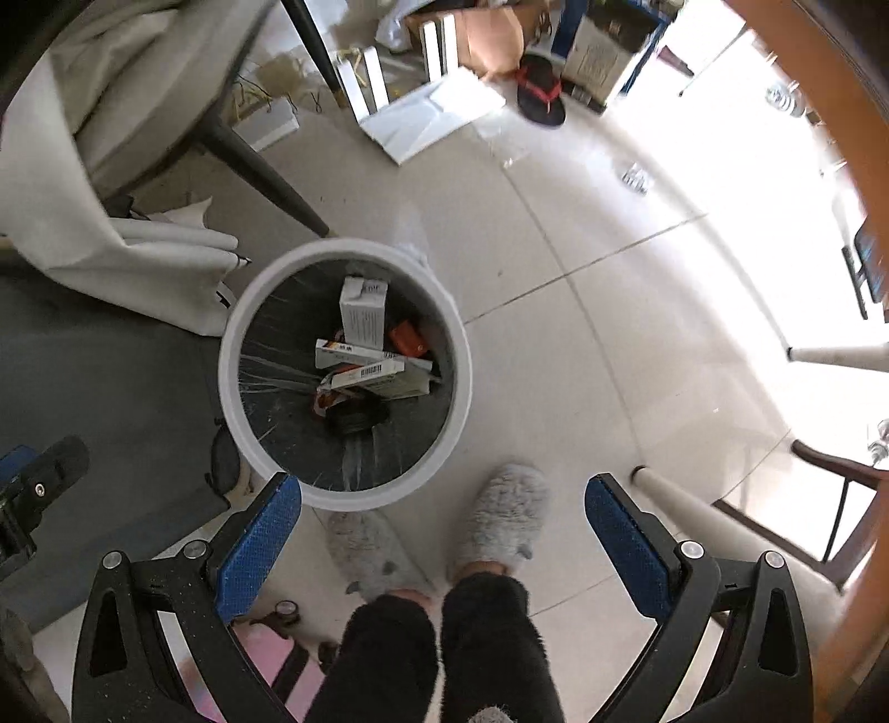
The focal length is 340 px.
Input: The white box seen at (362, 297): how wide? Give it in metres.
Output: 0.04
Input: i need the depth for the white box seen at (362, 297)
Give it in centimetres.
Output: 32
